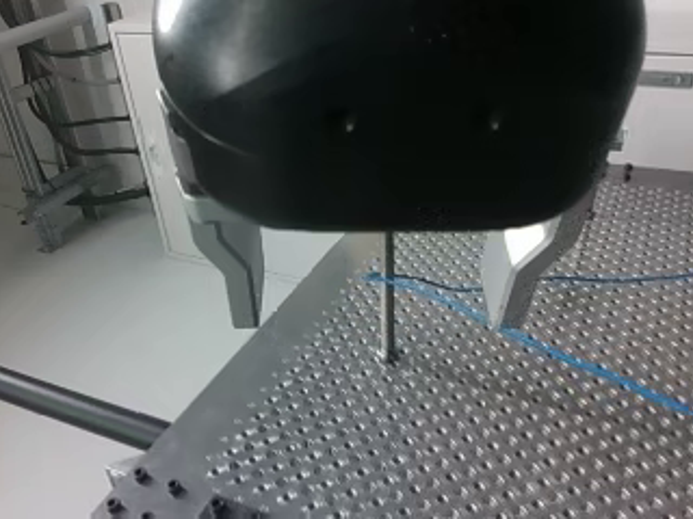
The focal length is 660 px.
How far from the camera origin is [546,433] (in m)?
0.499

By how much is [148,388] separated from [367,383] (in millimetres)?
1157

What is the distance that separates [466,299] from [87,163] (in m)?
1.933

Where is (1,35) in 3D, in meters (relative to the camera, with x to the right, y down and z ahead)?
(-0.949, -0.616, 1.808)

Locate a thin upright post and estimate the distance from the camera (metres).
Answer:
(386, 293), 0.543 metres

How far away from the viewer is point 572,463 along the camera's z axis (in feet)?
1.552

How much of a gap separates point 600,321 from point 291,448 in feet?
1.021

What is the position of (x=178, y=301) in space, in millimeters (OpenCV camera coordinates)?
(-483, 122, 1878)

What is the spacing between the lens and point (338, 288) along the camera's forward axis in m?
0.679

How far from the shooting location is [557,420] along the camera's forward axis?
0.509 meters

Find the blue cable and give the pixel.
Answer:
(607, 375)

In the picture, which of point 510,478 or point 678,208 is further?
point 678,208

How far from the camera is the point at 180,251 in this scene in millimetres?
2058

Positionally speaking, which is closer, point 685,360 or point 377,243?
point 685,360

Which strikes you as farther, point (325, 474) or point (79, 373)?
point (79, 373)

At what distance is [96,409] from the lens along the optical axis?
0.580 meters

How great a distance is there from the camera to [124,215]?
237.5 centimetres

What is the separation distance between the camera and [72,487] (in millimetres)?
1399

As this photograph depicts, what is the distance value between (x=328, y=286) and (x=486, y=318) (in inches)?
6.51
